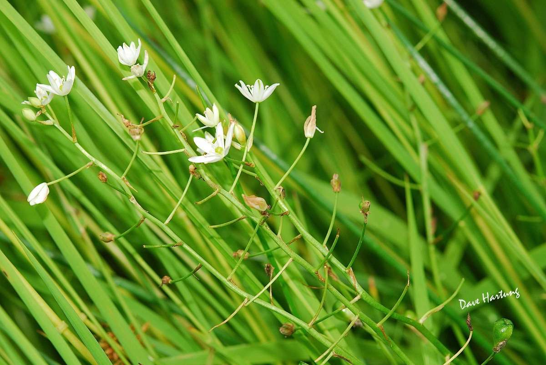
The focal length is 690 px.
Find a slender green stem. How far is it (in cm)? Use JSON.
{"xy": [245, 148], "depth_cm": 15.6}
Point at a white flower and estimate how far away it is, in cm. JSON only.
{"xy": [215, 147], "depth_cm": 15.5}
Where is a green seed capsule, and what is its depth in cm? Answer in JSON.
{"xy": [502, 333], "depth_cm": 16.0}
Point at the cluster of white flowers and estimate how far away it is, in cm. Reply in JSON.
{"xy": [132, 59], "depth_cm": 16.2}
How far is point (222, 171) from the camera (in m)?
0.179
